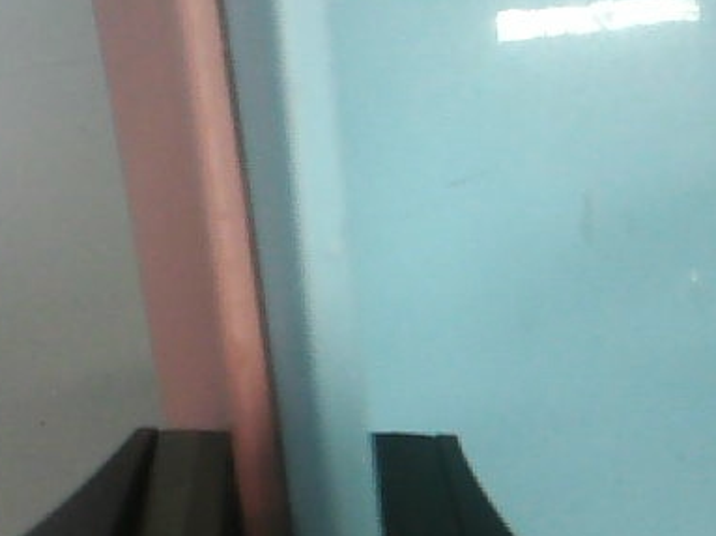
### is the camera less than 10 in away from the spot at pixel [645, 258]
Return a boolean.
true

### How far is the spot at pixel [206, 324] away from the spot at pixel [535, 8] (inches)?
approximately 4.2 in

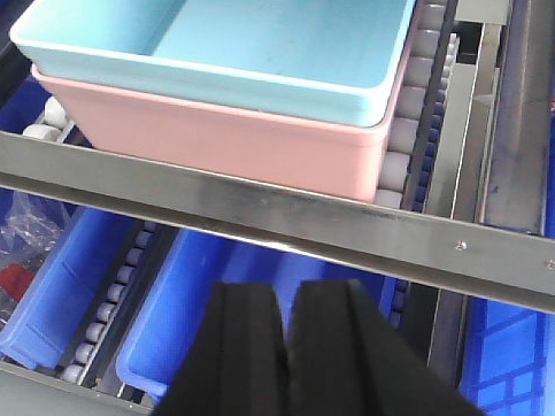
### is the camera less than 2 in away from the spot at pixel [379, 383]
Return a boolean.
false

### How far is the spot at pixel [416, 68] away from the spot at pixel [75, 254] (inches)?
approximately 24.2 in

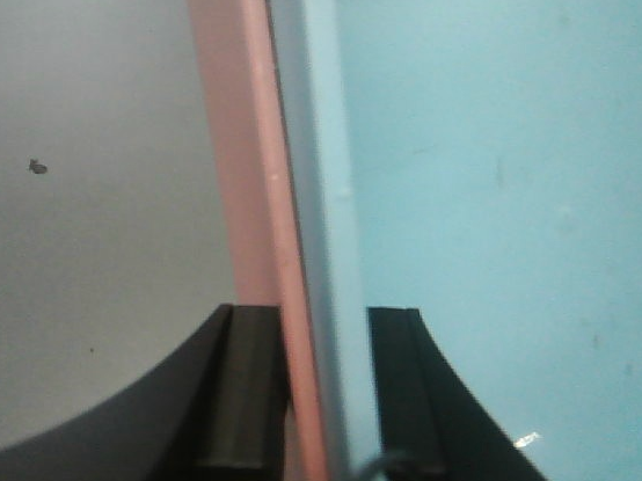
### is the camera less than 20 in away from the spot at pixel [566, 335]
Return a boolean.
true

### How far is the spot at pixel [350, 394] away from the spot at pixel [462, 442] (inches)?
approximately 0.7 in

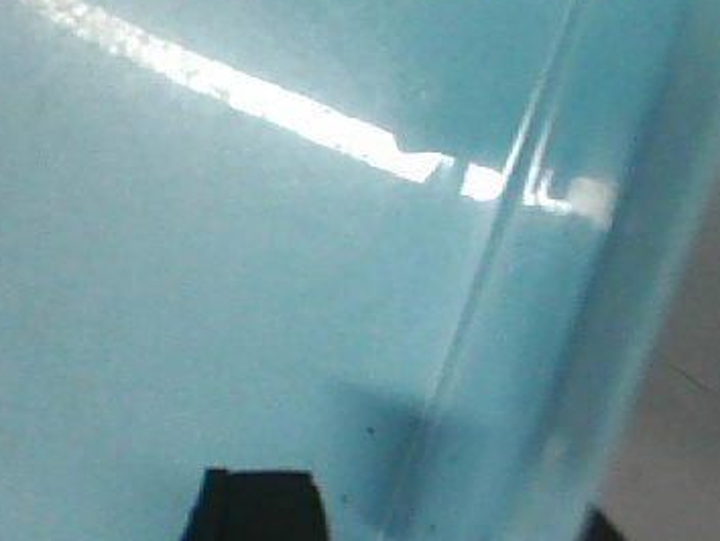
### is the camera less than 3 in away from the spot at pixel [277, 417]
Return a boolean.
false

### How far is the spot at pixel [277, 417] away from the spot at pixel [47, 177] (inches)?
approximately 2.2 in

